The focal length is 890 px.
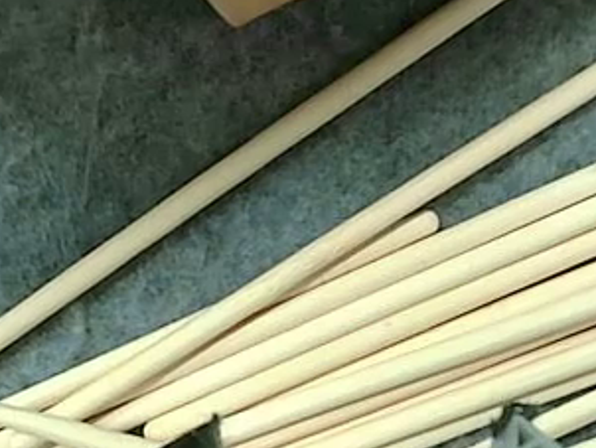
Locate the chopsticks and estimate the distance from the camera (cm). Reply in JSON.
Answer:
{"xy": [452, 298], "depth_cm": 17.7}

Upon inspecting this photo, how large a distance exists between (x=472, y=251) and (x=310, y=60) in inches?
1.94

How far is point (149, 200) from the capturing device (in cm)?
18.3

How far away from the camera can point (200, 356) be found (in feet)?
0.586

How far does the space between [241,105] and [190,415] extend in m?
0.063

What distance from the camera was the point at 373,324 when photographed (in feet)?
0.583

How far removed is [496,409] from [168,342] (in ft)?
0.219

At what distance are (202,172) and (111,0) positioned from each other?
38 millimetres

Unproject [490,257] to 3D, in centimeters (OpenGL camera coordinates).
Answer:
(3.7, -0.7, -17.6)

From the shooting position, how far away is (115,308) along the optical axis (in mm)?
184

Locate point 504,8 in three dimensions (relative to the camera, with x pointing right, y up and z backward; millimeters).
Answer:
(40, 41, -180)

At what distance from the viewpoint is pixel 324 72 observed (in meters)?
0.181

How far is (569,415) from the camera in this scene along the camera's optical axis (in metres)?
0.177

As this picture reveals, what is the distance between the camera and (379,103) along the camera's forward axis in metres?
0.181

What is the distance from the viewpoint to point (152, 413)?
0.178m
